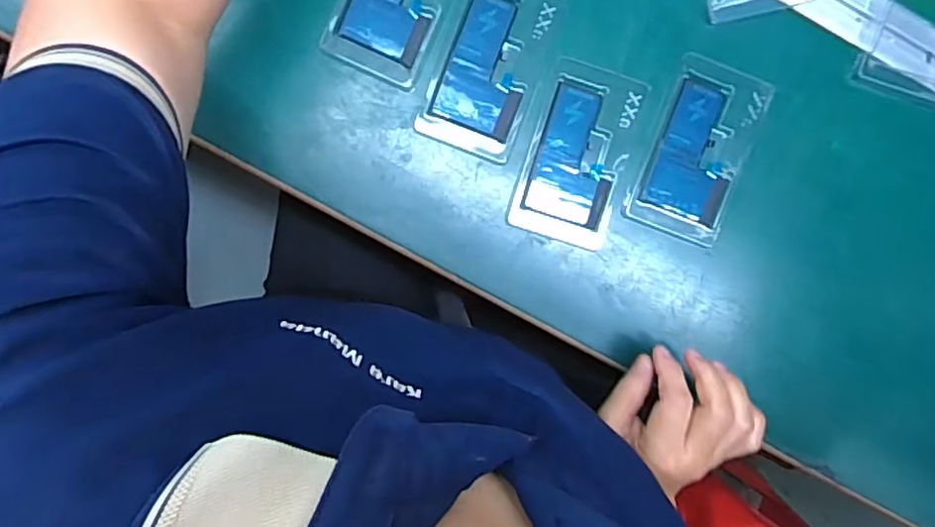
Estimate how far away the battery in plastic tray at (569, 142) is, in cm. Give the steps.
Edges: (606, 68), (553, 239)
Real size ≈ 13.2 cm
Apparent size = √((606 - 553)² + (239 - 68)²) = 179 px
Focal length ≈ 620 px
Distance from the camera = focal length × real size / apparent size = 620 × 13.2 / 179 = 45.7 cm
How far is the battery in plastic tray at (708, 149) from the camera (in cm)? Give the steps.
Edges: (727, 65), (662, 231)
Real size ≈ 13.3 cm
Apparent size = √((727 - 662)² + (231 - 65)²) = 178 px
Distance from the camera = focal length × real size / apparent size = 620 × 13.3 / 178 = 46.3 cm
